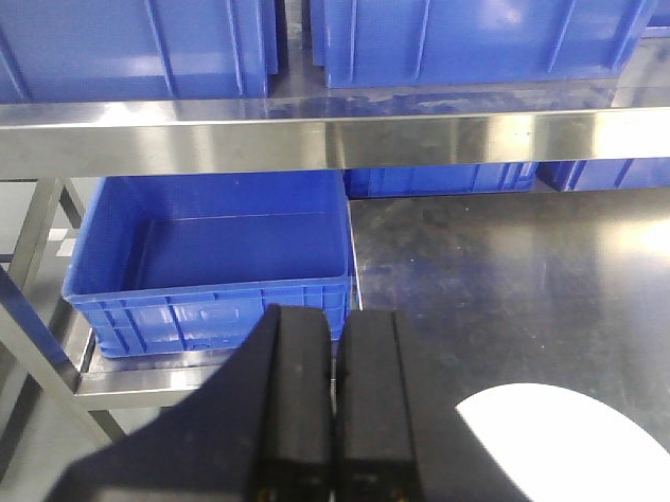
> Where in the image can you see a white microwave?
No white microwave in this image.
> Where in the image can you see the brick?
No brick in view.
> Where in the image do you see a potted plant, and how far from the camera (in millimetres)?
No potted plant in view.
> Where in the image do you see a plate, and how far from the camera (in millimetres)?
(x=567, y=447), 356 millimetres
